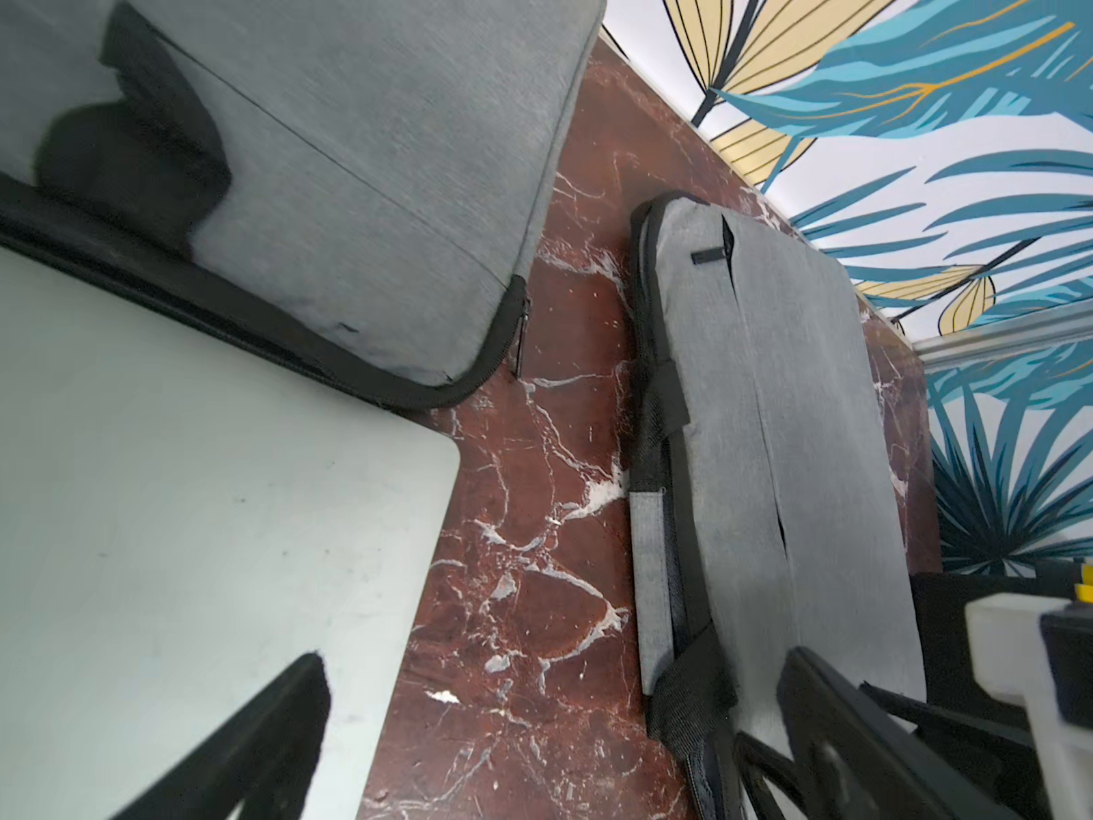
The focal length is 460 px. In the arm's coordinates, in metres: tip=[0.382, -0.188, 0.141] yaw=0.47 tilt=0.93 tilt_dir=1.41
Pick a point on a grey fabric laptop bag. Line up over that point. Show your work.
Grey fabric laptop bag: at (284, 166)
Spot straight below the gripper: (379, 601)
Offset right in the image ≈ -0.053 m
Offset up in the image ≈ 0.147 m
Image right, in the arm's axes = (cos(yaw), sin(yaw)) = (cos(0.47), sin(0.47)) = (0.892, 0.453)
Image up, in the arm's axes = (-sin(yaw), cos(yaw)) = (-0.453, 0.892)
Move = offset right · image right + offset up · image up = -0.053 · (0.892, 0.453) + 0.147 · (-0.453, 0.892) = (-0.114, 0.107) m
Target = tip + move = (0.382, -0.188) + (-0.114, 0.107) = (0.268, -0.081) m
Distance to move = √((-0.114)² + 0.107²) = 0.156 m
Lined up before the move (within 0.02 m)? 0.156 ≥ 0.02, so no
